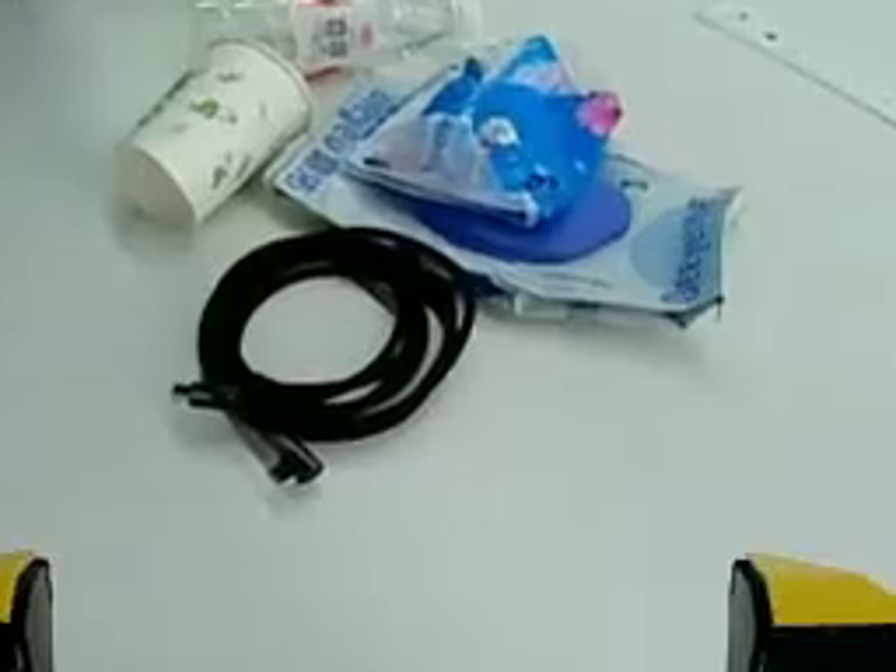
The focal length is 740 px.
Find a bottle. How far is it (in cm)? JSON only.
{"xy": [316, 22], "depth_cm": 41.5}
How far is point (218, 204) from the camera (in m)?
0.342
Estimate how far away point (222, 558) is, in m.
0.230
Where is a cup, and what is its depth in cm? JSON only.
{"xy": [222, 120], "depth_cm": 33.0}
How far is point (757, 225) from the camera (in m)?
0.340
